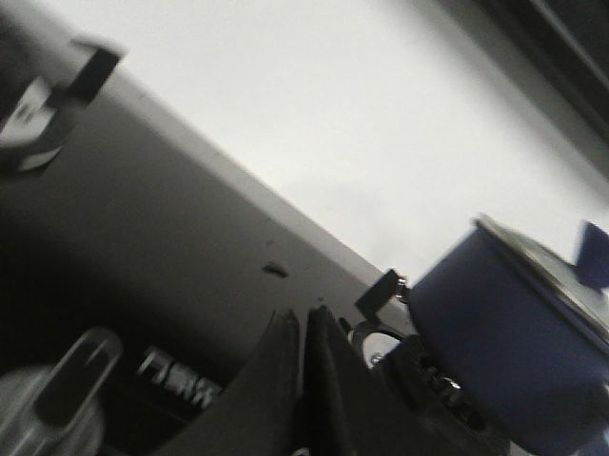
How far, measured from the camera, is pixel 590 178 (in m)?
0.60

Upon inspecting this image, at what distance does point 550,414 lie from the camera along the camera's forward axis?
11.16 inches

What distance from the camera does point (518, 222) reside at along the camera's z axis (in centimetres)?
62.1

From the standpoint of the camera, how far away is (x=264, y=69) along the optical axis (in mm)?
529

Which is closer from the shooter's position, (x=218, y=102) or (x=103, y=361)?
(x=103, y=361)

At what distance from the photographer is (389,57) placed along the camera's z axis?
530mm

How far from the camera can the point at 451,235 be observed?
0.62m

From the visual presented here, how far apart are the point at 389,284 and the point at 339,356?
34.0cm

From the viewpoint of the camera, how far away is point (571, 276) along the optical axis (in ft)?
1.03

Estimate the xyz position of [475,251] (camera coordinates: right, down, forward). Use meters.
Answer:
(0.117, 0.029, 0.324)

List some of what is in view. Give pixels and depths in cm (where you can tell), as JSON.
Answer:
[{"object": "stove knob", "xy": [56, 399], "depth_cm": 18.8}, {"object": "glass lid", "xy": [548, 265]}, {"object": "pot", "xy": [503, 343], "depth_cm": 28.8}]

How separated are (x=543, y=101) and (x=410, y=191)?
18.5 cm

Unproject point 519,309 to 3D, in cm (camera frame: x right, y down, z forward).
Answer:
(13.0, 6.1, 28.6)

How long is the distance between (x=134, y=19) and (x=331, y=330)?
1.645 feet

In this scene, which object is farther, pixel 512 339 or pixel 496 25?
pixel 496 25

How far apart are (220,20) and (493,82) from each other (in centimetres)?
31.7

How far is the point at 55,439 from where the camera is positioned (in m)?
0.17

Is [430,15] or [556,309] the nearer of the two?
[556,309]
